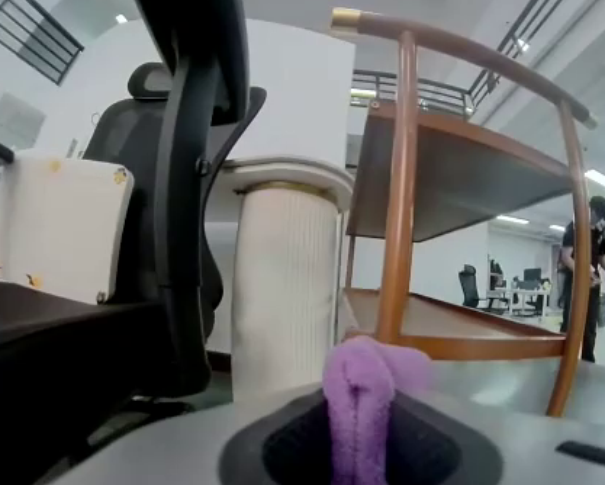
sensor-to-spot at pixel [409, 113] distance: 16.0cm.
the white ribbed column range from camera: 48.8cm.
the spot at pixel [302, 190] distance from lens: 50.0cm.
